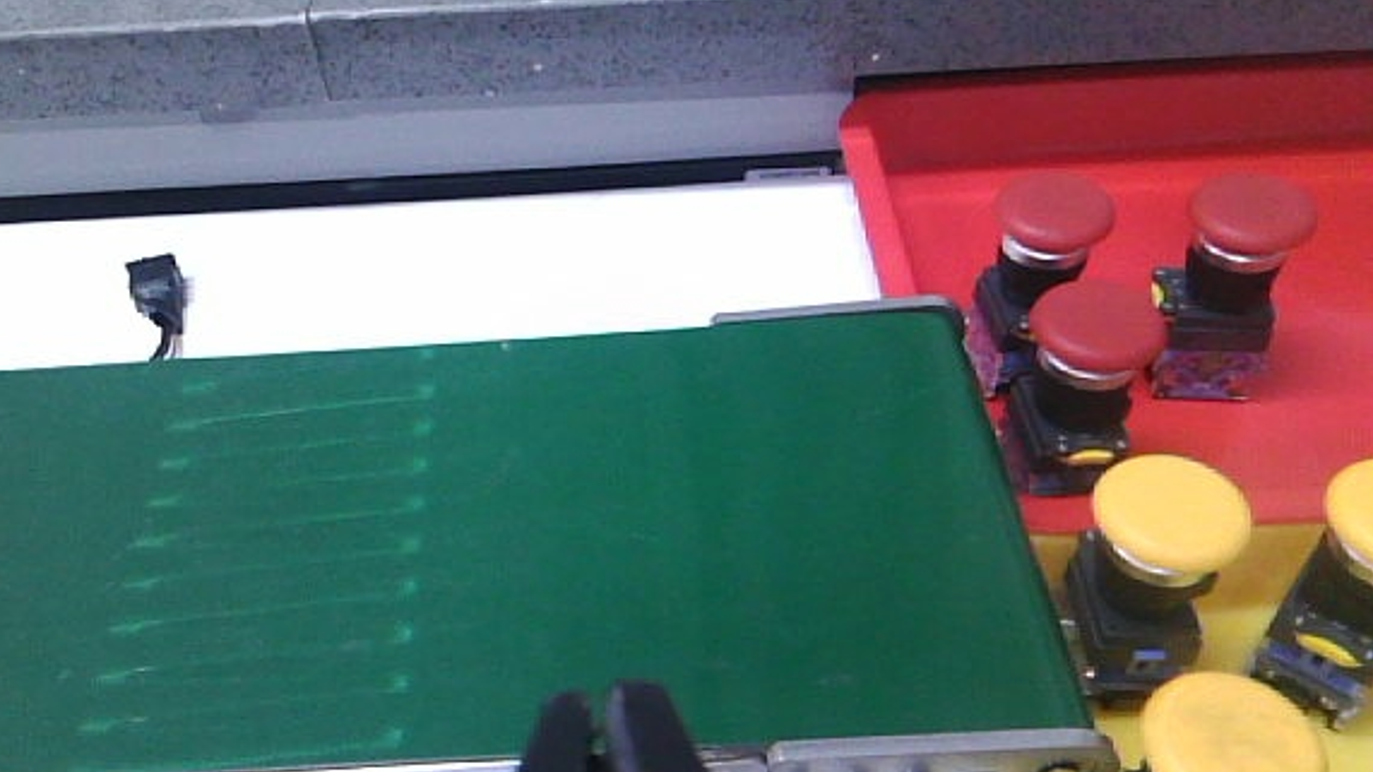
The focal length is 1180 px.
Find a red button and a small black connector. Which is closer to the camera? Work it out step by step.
Red button: at (1051, 210), depth ~ 39.3 cm
Small black connector: at (159, 299), depth ~ 49.8 cm
Depths: 39.3 < 49.8
Answer: red button
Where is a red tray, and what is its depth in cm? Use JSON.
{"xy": [934, 143], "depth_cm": 52.3}
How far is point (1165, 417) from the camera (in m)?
0.43
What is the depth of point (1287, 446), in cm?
41.7
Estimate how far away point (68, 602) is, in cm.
31.9
